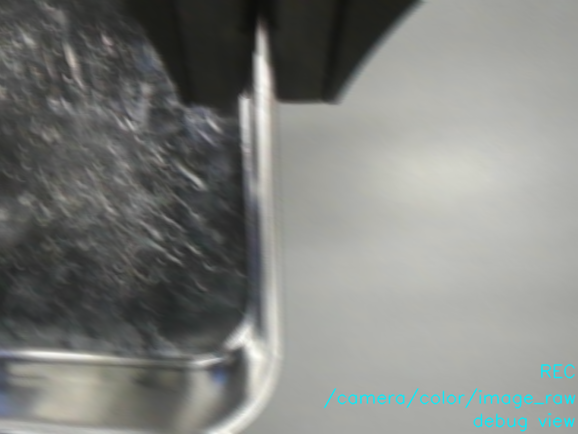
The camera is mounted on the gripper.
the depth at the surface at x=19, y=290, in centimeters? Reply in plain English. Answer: Measured from the camera, the surface at x=19, y=290 is 16.7 centimeters away.
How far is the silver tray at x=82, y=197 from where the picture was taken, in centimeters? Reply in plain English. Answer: The silver tray at x=82, y=197 sits 15.9 centimeters from the camera.
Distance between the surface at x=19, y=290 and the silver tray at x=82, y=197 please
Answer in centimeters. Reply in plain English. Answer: The estimated distance from the silver tray at x=82, y=197 to the surface at x=19, y=290 is 3.6 centimeters.
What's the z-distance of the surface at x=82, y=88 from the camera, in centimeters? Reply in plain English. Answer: As far as I can tell, the surface at x=82, y=88 is 15.3 centimeters from the camera.
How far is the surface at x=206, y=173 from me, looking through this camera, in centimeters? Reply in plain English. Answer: The distance between the lens and the surface at x=206, y=173 is 15.1 centimeters.
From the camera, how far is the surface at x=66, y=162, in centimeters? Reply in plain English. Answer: Seen from the camera, the surface at x=66, y=162 lies at a depth of 15.7 centimeters.
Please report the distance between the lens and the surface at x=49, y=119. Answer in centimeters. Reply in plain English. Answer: In camera coordinates, the surface at x=49, y=119 has a depth of 15.6 centimeters.
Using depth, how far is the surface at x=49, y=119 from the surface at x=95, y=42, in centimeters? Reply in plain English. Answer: The distance of the surface at x=49, y=119 from the surface at x=95, y=42 is about 2.4 centimeters.
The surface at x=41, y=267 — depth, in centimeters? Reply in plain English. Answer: The estimated depth of the surface at x=41, y=267 from the camera is 16.5 centimeters.
